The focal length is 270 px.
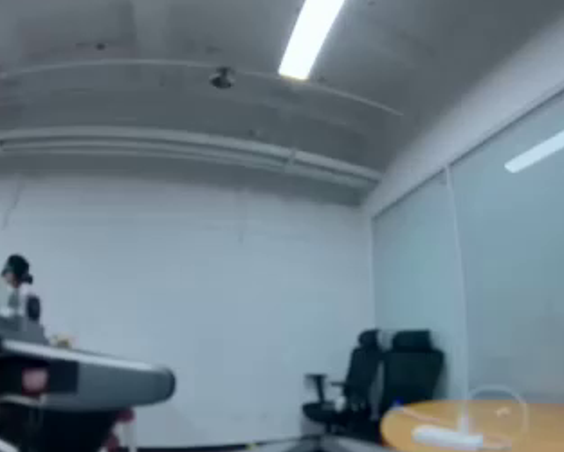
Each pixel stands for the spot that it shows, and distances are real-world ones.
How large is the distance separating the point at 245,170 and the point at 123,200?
4.097ft

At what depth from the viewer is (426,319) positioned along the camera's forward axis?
1766 millimetres

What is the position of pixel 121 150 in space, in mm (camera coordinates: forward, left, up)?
(2389, 1424, 734)

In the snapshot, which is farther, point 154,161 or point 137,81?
point 154,161

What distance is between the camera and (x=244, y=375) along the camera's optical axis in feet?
7.147

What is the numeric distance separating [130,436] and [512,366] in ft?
9.449

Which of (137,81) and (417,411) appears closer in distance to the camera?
(417,411)

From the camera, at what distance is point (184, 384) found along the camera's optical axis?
204.7 centimetres

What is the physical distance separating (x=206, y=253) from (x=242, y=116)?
1.524 m

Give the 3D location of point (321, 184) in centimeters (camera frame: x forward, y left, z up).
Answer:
(309.4, -43.3, 46.8)

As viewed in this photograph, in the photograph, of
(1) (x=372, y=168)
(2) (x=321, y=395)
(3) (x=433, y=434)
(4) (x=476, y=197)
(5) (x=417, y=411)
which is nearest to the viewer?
(3) (x=433, y=434)

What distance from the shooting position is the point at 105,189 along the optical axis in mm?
2574

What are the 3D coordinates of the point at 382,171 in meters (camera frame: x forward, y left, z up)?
(2.727, -1.001, 0.581)

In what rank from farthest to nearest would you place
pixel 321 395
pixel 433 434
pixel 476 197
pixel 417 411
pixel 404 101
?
pixel 404 101 → pixel 321 395 → pixel 476 197 → pixel 417 411 → pixel 433 434

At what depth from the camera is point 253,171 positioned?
298.1cm

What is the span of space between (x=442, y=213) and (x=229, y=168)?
2.079m

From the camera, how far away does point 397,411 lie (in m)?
0.934

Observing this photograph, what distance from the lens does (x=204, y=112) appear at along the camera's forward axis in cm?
294.1

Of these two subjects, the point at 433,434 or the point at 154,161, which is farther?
the point at 154,161

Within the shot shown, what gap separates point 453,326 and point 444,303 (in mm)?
184

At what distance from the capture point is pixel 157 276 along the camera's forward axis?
237.4 cm

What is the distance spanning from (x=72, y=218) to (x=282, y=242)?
205.8 cm

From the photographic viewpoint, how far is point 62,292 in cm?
213.2
